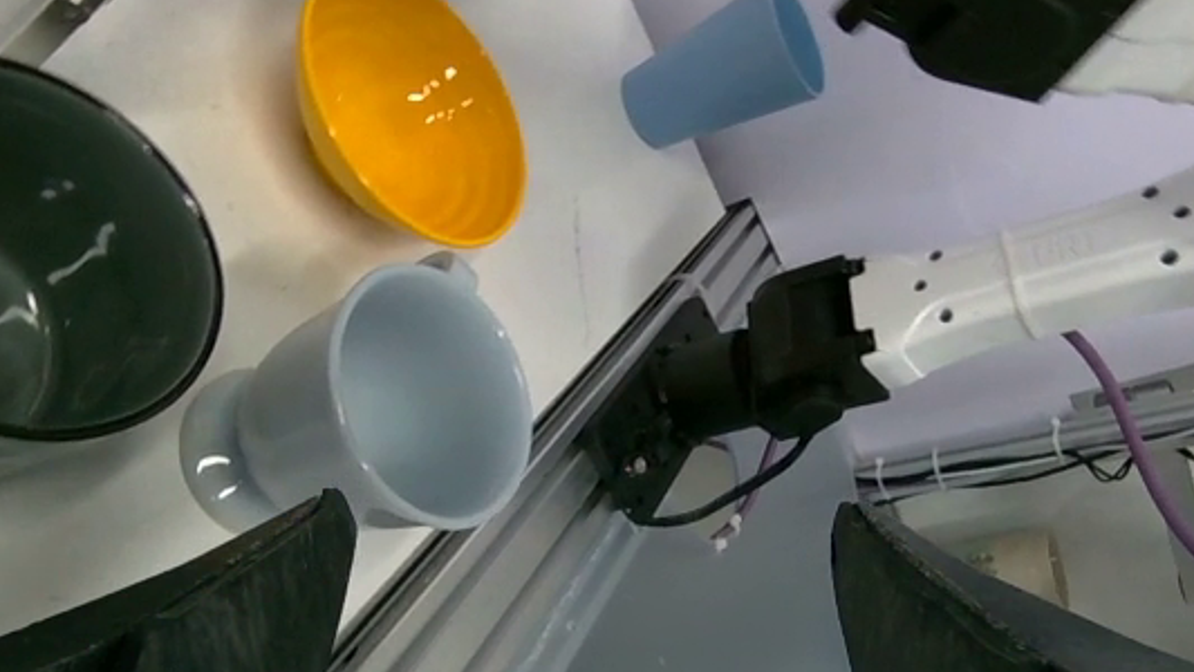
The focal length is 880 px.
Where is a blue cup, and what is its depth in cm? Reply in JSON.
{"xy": [749, 63], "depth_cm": 57.7}
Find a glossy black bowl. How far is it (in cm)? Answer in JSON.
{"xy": [68, 283], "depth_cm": 25.2}
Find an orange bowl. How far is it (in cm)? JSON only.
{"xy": [411, 119], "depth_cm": 41.2}
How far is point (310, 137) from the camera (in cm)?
34.9
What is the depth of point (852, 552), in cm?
13.6
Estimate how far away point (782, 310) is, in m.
0.493
